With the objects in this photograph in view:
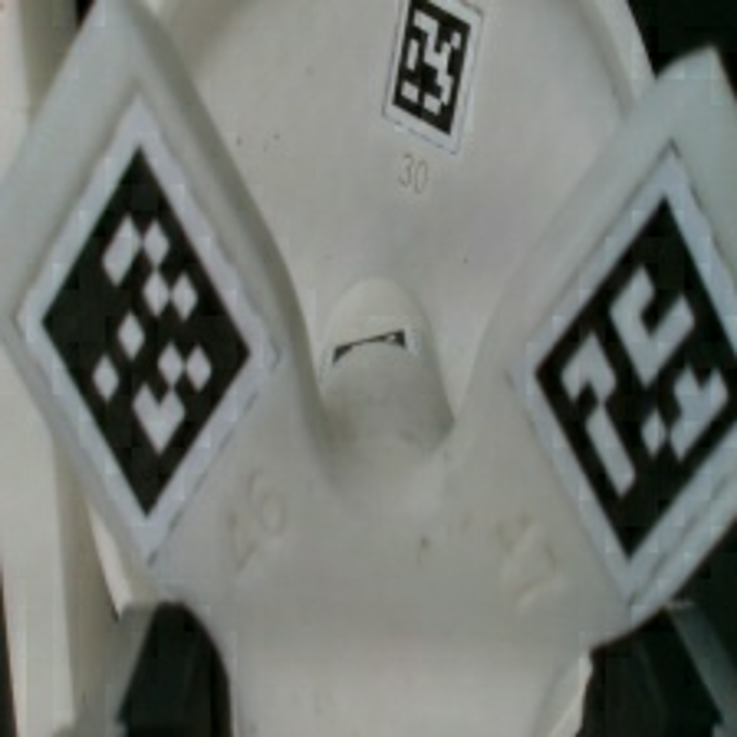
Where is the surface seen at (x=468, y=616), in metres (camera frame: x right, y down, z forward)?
(0.013, 0.019, 0.069)

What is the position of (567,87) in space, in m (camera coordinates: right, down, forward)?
(0.062, -0.049, 0.166)

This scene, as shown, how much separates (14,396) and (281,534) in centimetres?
14.1

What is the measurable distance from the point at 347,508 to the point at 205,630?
2.2 cm

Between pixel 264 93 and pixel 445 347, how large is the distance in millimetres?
76

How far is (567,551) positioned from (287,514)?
3.5 centimetres

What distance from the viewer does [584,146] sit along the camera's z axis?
0.169 m

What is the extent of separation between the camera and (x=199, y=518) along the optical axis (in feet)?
0.216

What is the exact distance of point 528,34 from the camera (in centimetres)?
16.4

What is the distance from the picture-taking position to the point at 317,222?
17.4cm

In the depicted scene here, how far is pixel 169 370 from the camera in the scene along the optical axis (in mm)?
62

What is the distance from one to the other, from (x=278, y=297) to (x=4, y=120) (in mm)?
135

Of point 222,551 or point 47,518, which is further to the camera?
point 47,518

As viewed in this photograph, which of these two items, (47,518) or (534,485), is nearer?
(534,485)

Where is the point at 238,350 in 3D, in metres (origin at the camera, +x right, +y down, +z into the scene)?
(-0.016, -0.001, 0.062)

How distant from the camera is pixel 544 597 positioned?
0.068m

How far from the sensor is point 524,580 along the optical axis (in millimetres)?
67

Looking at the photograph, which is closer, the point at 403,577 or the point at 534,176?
the point at 403,577

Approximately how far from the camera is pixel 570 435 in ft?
0.201

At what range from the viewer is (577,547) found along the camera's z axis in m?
0.065

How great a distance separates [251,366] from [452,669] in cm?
3.6
